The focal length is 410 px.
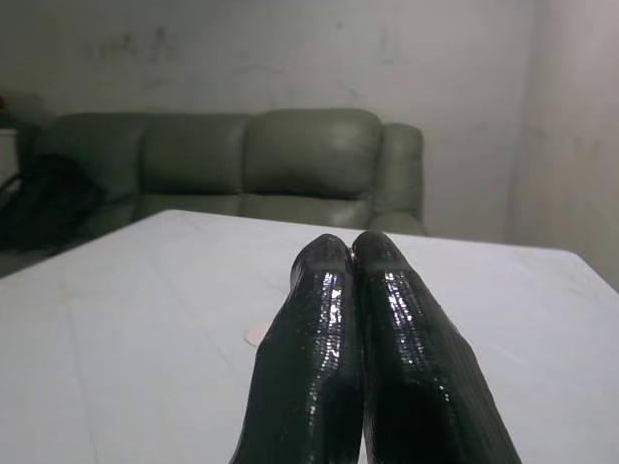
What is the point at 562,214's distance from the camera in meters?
0.998

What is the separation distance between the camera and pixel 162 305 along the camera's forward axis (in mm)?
450

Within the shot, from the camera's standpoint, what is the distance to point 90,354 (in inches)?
14.24

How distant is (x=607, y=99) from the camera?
832 millimetres

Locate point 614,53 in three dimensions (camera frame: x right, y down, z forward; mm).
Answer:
(618, -361, 819)

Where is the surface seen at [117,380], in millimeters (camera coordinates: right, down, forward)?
(-154, 119, 329)

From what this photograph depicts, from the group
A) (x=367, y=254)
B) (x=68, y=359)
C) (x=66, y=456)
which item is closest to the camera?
(x=367, y=254)

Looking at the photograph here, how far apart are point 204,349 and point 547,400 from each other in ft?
0.938

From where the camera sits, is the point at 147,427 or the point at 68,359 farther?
the point at 68,359

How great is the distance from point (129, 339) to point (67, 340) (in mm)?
56

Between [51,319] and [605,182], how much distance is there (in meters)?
0.962

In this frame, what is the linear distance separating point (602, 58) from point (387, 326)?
3.539 ft

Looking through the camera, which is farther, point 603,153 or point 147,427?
point 603,153

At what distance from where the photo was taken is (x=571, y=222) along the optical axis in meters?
0.939

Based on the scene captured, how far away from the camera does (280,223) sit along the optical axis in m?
0.845

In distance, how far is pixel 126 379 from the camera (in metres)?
0.330

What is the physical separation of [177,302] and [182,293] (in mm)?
23

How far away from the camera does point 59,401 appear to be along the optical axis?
306 mm

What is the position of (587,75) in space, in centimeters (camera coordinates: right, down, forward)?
(64.0, -36.0, 92.9)

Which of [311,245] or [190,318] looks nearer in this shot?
[311,245]

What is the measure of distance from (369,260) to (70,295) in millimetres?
484

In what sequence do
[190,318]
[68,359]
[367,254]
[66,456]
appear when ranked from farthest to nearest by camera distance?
[190,318], [68,359], [66,456], [367,254]

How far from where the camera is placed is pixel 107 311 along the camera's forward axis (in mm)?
434
